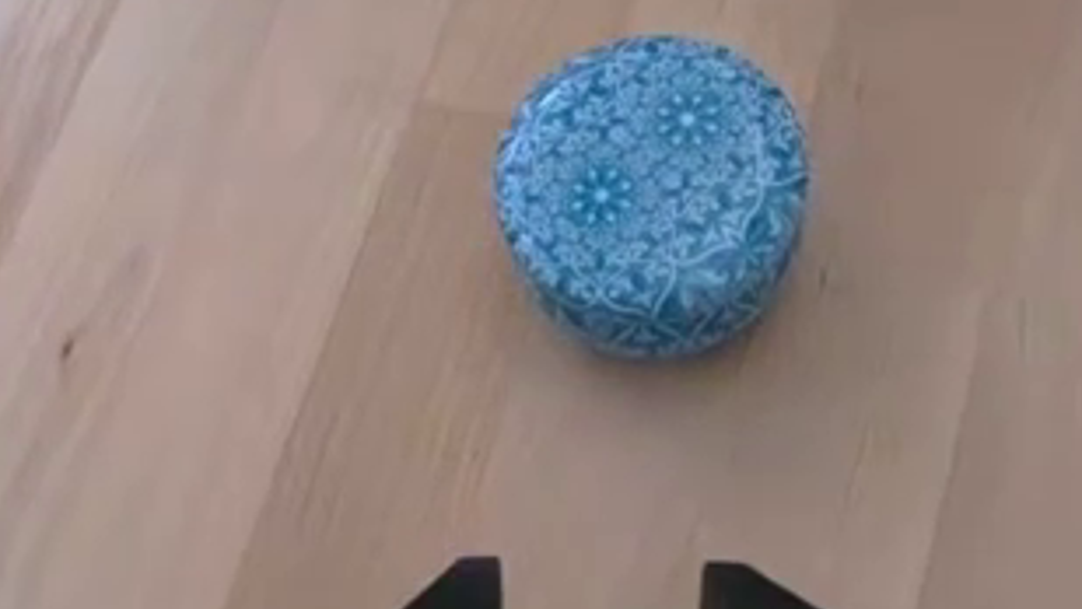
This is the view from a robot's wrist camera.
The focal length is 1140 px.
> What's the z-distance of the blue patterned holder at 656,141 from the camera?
0.217 meters
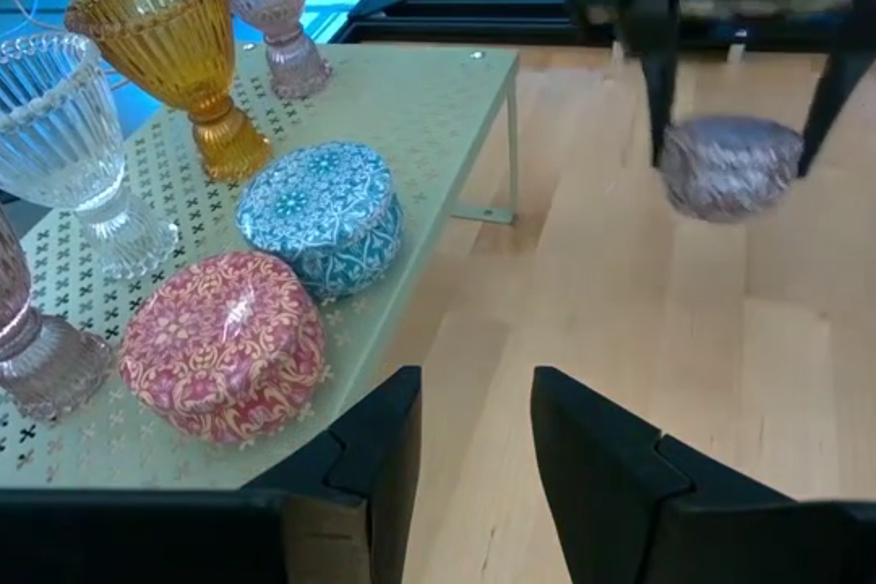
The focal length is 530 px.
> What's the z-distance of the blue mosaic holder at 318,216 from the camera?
0.190 meters
